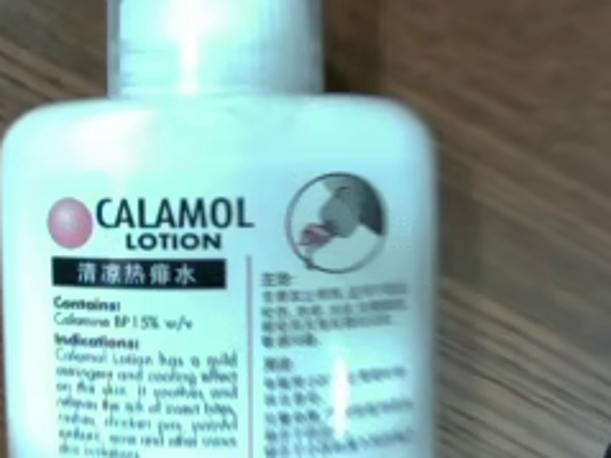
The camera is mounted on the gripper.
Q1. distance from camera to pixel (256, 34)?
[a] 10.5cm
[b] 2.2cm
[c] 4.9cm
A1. [a]

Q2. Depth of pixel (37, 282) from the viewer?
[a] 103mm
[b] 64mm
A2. [a]

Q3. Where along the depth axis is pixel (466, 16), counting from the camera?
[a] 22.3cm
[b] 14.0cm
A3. [b]

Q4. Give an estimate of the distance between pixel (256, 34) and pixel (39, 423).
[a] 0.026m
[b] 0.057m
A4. [b]

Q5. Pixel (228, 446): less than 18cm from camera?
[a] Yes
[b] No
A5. [a]

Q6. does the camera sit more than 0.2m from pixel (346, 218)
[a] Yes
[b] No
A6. [b]

